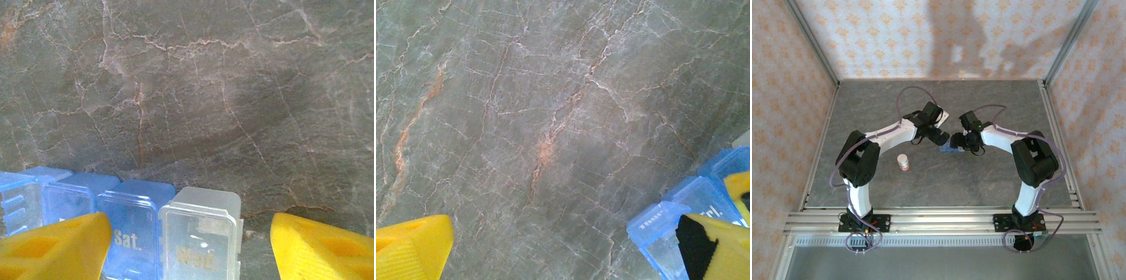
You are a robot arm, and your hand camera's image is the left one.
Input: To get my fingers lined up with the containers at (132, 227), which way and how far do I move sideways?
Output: Left 0.023 m.
